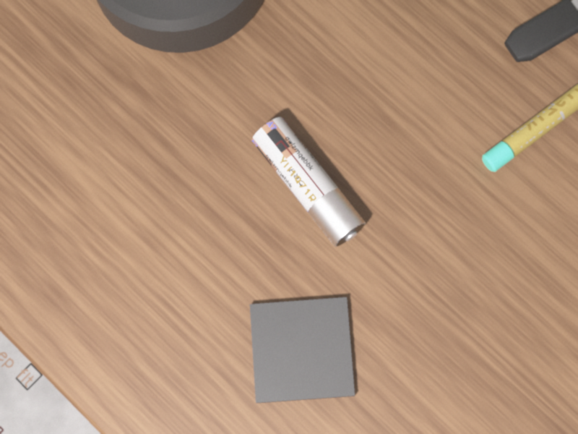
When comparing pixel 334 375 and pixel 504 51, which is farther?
pixel 504 51

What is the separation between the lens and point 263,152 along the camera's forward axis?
517mm

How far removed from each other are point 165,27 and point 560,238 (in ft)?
0.69

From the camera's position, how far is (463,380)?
503 mm

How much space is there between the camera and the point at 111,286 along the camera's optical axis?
1.701 ft

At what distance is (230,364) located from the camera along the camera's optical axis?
0.51m

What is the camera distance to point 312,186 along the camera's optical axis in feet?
1.66

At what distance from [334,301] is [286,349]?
31 millimetres

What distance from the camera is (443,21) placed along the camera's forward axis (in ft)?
1.78

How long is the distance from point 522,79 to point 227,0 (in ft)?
0.48

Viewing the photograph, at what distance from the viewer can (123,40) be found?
54.5 cm

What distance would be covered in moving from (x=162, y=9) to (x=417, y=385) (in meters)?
0.21

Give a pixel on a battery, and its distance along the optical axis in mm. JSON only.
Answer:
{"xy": [308, 181], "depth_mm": 507}

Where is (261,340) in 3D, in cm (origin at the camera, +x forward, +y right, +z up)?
(50.5, -1.2, -5.7)

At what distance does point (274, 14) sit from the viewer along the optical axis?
0.55 metres

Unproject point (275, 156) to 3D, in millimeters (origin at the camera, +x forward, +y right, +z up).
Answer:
(513, -6, 28)
